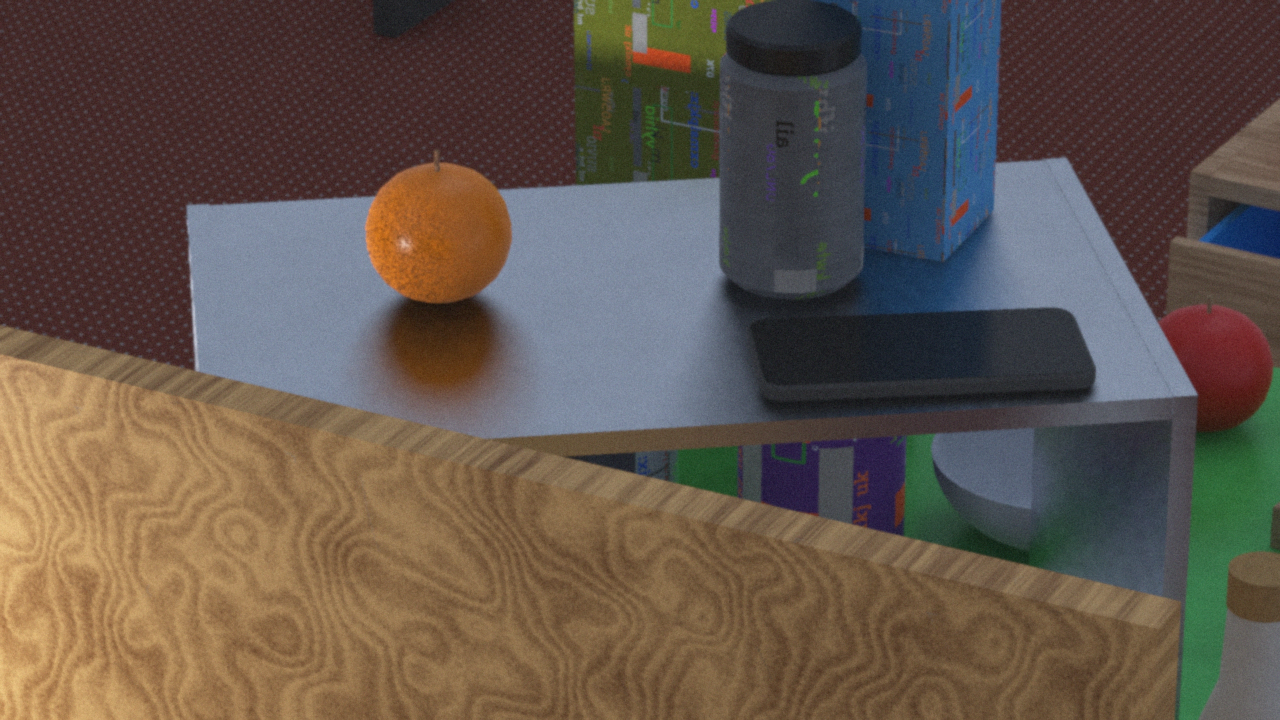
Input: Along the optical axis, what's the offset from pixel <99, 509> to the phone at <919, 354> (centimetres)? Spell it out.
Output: Thirty-six centimetres.
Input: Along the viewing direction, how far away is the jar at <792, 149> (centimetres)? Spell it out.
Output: One hundred ninety-two centimetres.
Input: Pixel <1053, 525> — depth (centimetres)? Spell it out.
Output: Two hundred thirteen centimetres.
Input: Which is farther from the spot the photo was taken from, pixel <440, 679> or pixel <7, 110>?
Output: Pixel <7, 110>.
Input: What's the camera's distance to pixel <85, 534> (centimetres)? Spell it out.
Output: One hundred fifty-three centimetres.
